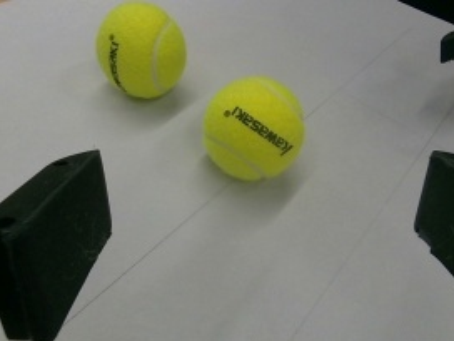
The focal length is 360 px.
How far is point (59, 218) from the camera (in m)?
0.074
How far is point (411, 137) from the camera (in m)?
0.313
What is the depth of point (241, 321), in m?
0.193
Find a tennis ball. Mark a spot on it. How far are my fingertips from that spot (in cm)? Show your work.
Where the fingertips would meet: at (256, 184), depth ~ 10.8 cm
Tennis ball: at (141, 45), depth ~ 24.6 cm
Ahead = object depth - fingertip depth = 24.6 - 10.8 = 13.8 cm
Right of the fingertips ~ -7.2 cm
Down from the fingertips ~ -10.1 cm
Straight-line distance = sqrt(ahead**2 + right**2 + down**2) = sqrt(13.8**2 + (-7.2)**2 + (-10.1)**2) = 18.6 cm
